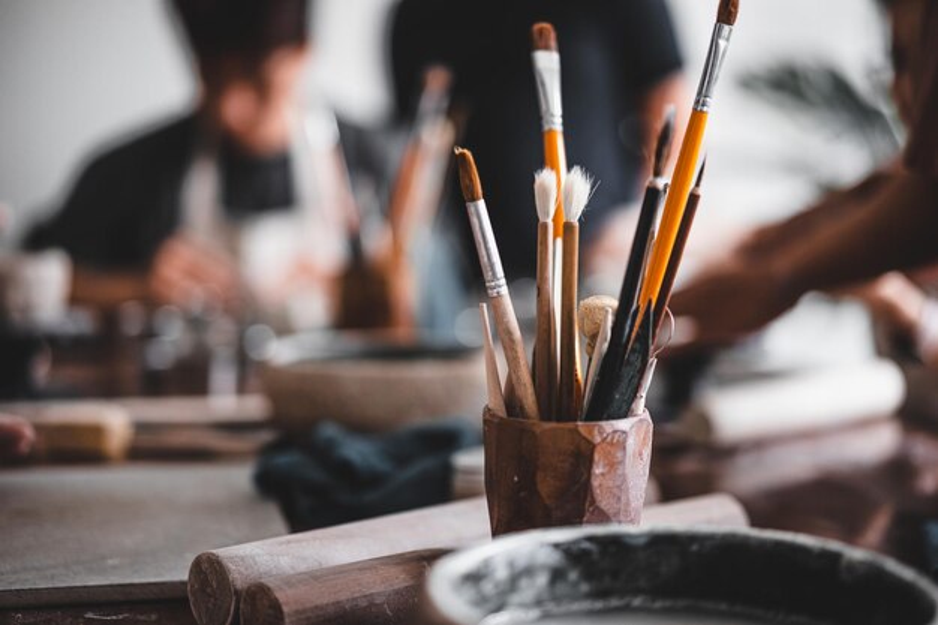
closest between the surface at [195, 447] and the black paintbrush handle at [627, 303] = black paintbrush handle at [627, 303]
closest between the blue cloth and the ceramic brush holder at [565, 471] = ceramic brush holder
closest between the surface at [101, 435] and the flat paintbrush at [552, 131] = flat paintbrush at [552, 131]
